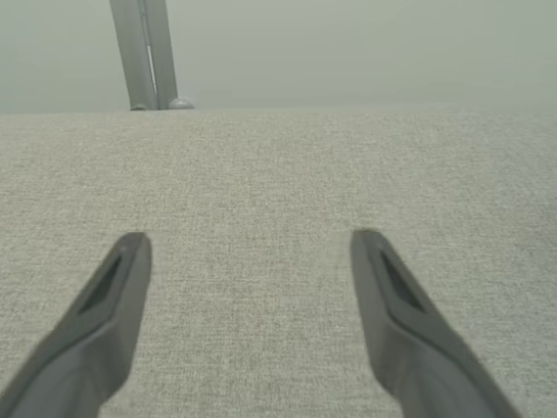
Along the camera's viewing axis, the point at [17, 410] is 65 millimeters out.
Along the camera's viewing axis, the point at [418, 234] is 286 millimeters out.
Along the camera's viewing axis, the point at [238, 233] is 280 millimeters out.
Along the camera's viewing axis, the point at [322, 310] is 239 millimeters out.
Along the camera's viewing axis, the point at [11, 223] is 284 millimeters out.
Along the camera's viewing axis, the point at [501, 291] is 254 millimeters out.
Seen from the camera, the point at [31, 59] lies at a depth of 695 millimeters.
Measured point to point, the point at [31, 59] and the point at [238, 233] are 580 millimeters apart.
